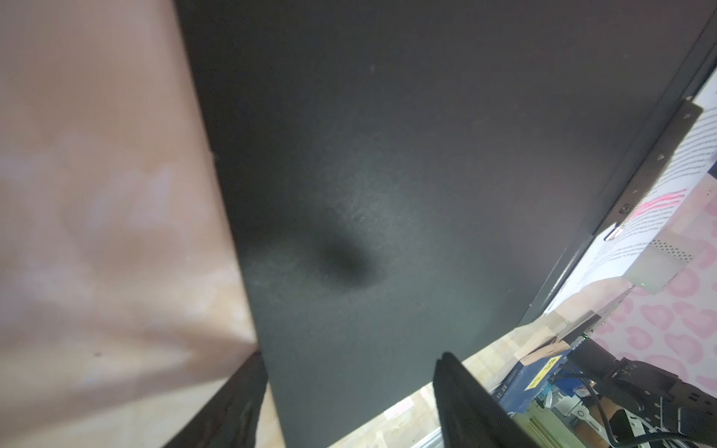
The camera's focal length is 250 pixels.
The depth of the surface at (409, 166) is 3 inches.
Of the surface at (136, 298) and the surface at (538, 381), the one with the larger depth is the surface at (538, 381).
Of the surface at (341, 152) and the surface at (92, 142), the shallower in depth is the surface at (92, 142).
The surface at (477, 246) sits 5 inches from the camera.
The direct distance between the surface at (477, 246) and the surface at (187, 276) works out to 5 inches.
